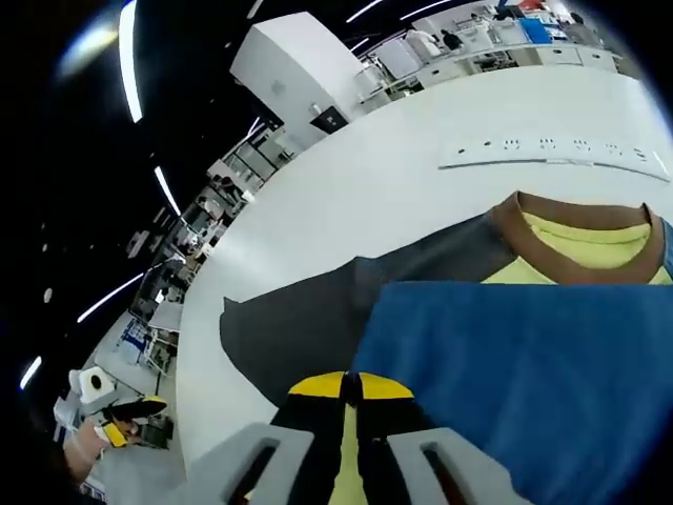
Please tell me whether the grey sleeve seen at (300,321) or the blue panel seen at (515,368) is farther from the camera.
grey sleeve

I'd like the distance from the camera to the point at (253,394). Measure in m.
0.179

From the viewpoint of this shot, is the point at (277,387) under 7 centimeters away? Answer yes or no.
no

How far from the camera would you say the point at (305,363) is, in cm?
15.9

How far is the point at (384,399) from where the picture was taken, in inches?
3.2

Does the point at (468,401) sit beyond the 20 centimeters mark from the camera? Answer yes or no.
no

